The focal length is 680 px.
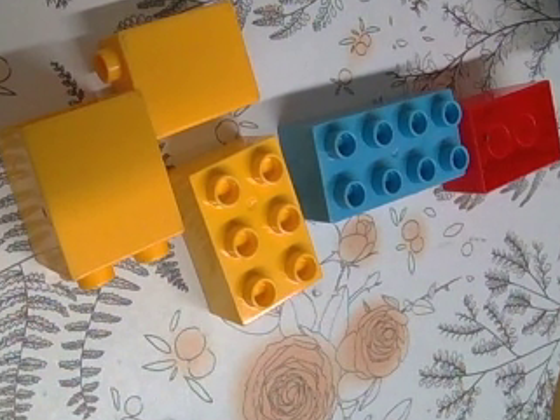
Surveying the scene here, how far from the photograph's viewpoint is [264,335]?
0.749 ft

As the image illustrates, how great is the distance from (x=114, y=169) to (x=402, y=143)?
0.108 m

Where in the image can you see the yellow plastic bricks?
(89,182)

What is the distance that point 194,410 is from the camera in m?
0.215

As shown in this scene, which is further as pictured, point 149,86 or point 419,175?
point 419,175

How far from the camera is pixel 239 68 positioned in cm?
19.7

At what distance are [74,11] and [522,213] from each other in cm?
20.6

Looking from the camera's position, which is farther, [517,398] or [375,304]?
[517,398]

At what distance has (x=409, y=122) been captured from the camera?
227 mm

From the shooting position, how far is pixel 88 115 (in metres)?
0.156

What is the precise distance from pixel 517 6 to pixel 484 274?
114mm

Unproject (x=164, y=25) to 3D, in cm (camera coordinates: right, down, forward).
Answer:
(-3.2, -5.1, 18.3)

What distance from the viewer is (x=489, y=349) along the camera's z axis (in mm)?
292

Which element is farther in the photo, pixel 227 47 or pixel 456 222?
pixel 456 222

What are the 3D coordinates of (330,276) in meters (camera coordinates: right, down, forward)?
(0.017, 0.022, 0.243)

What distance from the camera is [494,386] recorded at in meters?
0.296

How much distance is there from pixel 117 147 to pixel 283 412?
0.385 ft

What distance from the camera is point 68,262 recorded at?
6.17 inches
